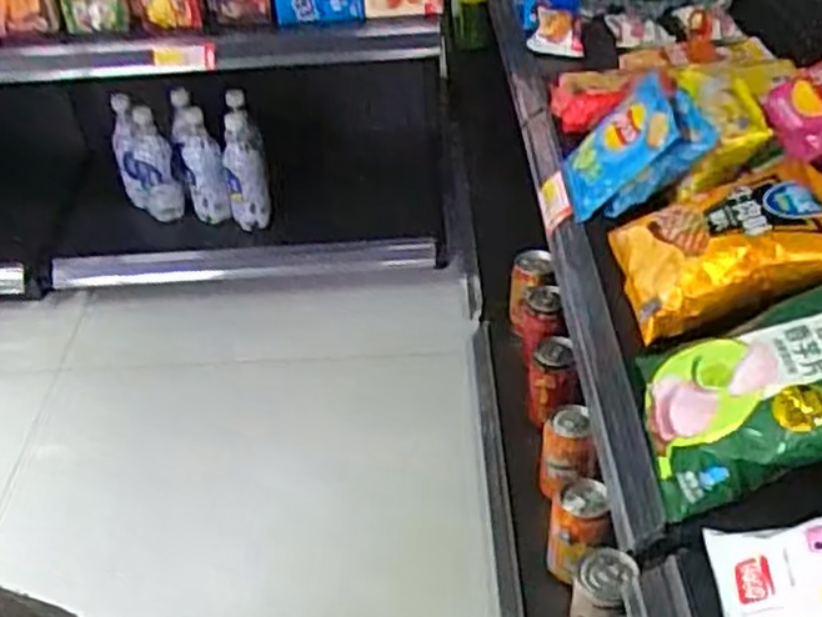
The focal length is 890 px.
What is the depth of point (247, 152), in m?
1.47
